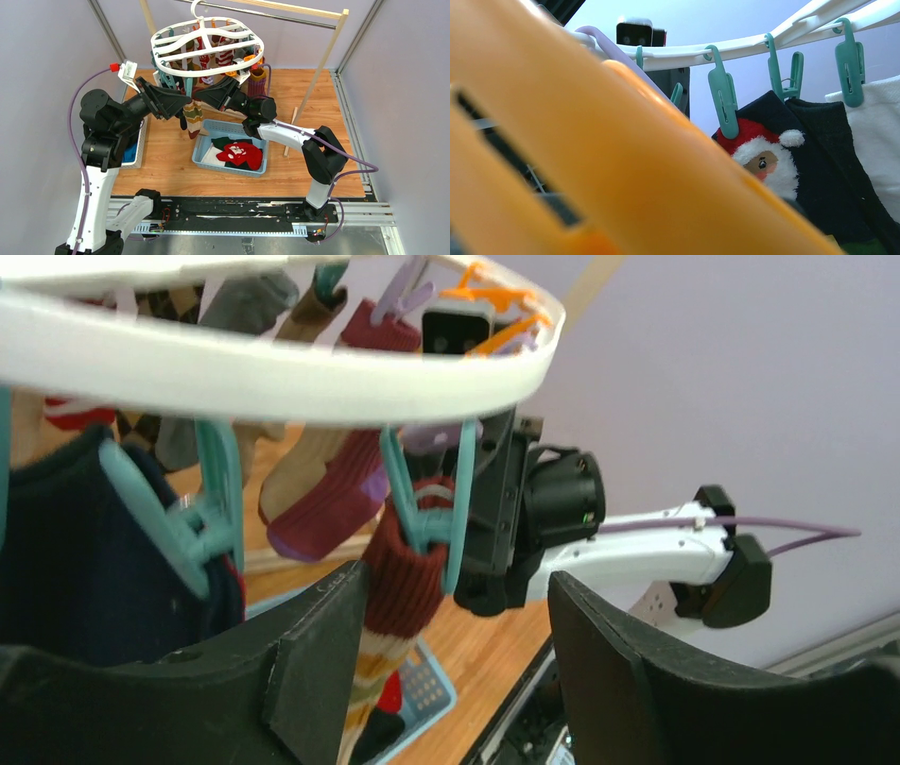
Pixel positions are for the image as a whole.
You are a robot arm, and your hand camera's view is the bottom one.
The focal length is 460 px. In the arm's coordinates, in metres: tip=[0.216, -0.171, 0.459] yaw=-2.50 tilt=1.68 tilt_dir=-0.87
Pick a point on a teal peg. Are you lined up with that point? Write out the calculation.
Teal peg: at (425, 519)
Spot straight below the gripper: (416, 616)
Gap right in the picture ≈ -0.008 m
Gap up in the picture ≈ 0.027 m
Picture right, in the arm's axes = (cos(yaw), sin(yaw)) = (cos(-2.50), sin(-2.50)) = (-0.801, -0.598)
Picture up, in the arm's axes = (-sin(yaw), cos(yaw)) = (0.598, -0.801)
Move = gap right × picture right + gap up × picture up = -0.008 × (-0.801, -0.598) + 0.027 × (0.598, -0.801) = (0.023, -0.017) m
Target = tip + move = (0.216, -0.171) + (0.023, -0.017) = (0.239, -0.188) m
Distance to move = √(0.023² + (-0.017)²) = 0.029 m
Lined up (within 0.02 m)? 0.029 ≥ 0.02, so no
